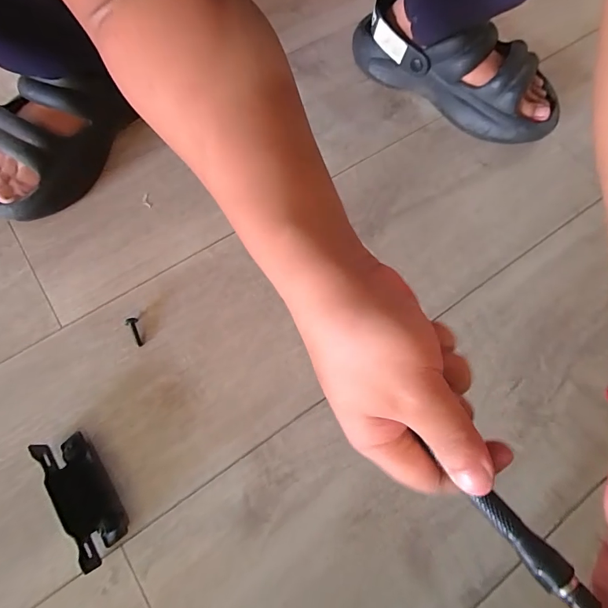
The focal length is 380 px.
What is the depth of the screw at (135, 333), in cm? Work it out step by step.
Endpoints: (131, 317), (138, 347)
True span ≈ 3.0 cm
Apparent span = √((138 - 131)² + (347 - 317)²) = 31 px
Distance = focal length · true span / apparent span = 380 · 3.0 / 31 = 36.8 cm
